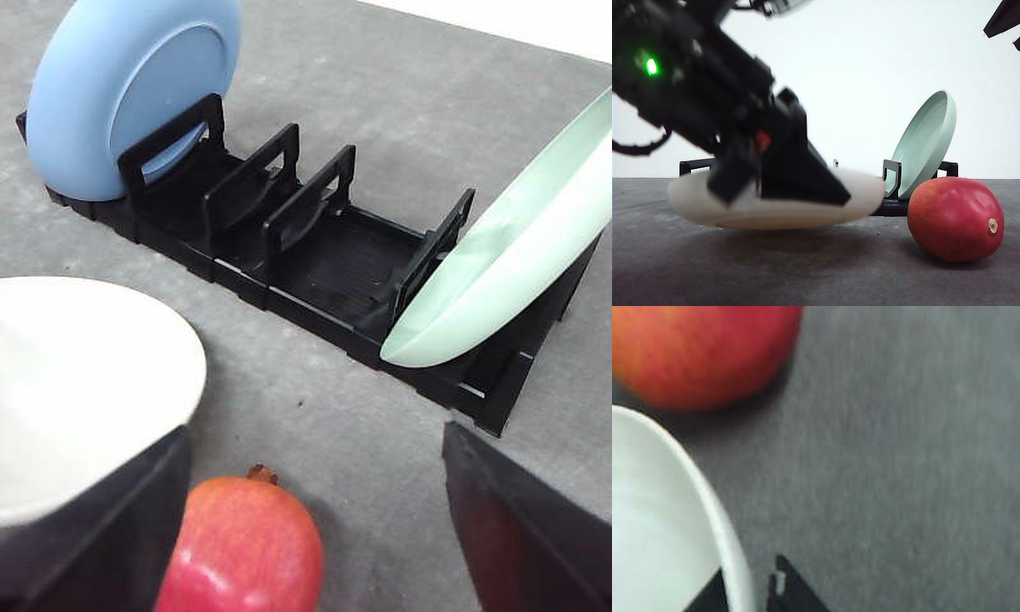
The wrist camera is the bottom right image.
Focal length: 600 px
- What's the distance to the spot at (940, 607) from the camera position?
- It's roughly 0.187 metres from the lens.
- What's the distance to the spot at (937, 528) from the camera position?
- It's roughly 0.198 metres from the lens.
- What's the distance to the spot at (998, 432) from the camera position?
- It's roughly 0.209 metres from the lens.
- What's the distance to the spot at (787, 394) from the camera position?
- It's roughly 0.235 metres from the lens.
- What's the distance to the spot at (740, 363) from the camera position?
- It's roughly 0.197 metres from the lens.
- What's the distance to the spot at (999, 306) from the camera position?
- It's roughly 0.231 metres from the lens.
